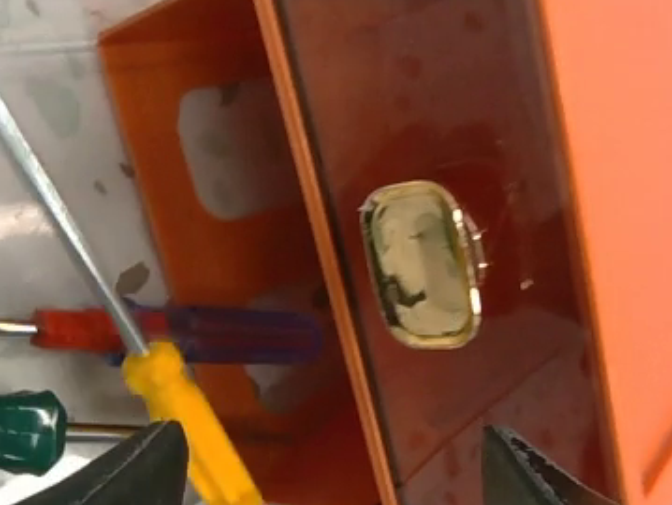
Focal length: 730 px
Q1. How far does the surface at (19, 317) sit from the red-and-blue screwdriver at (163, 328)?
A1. Close to 0.040 m.

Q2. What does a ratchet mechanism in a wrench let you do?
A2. It lets you keep turning a fastener in one direction by swinging the handle back and forth without lifting the wrench off.

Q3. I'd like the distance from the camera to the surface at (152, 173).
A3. It's roughly 0.246 m from the lens.

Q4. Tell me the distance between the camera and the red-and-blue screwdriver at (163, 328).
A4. That's 0.221 m.

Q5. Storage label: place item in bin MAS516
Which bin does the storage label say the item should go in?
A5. Bin MAS516

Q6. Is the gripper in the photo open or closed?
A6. The gripper is open, with its two dark fingers spread well apart.

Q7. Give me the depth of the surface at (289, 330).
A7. The camera is 0.260 m from the surface at (289, 330).

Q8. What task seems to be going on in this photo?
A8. The gripper seems to be reaching around a see-through orange object, with hand tools lying nearby, perhaps to pick something up.

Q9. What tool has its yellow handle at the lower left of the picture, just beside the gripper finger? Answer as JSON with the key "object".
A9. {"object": "screwdriver"}

